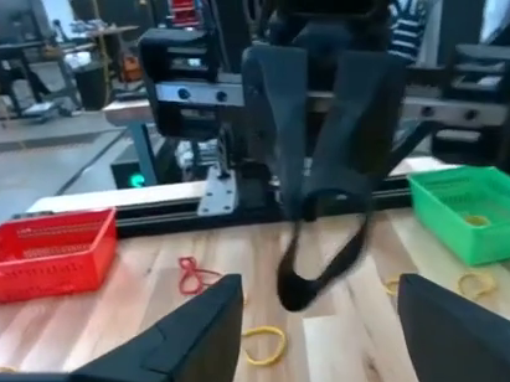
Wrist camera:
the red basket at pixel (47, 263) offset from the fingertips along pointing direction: 29.4 cm
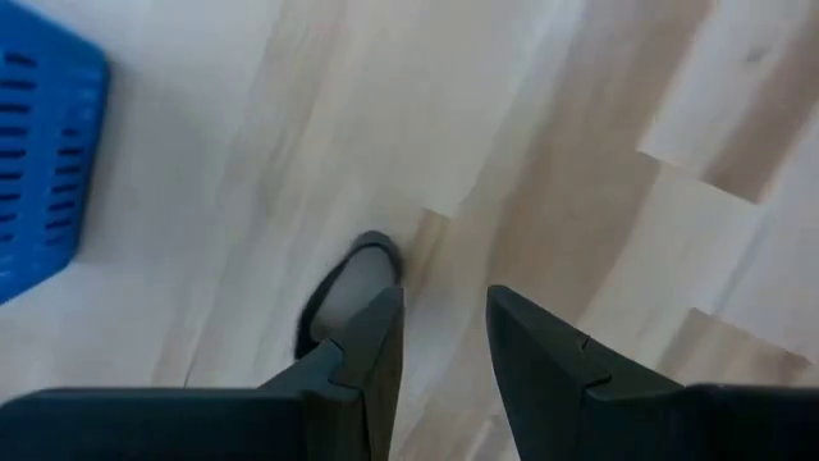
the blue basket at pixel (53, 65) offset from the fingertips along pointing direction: 5.0 cm
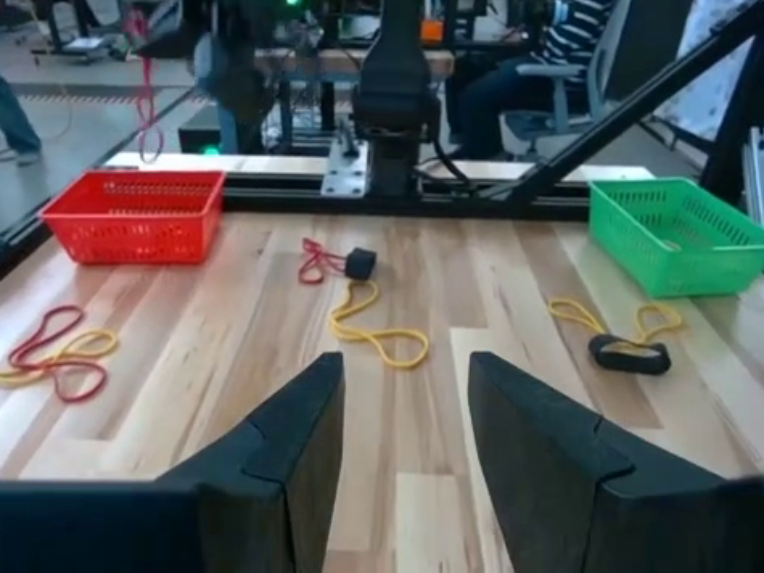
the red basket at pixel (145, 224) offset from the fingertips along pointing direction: 36.7 cm
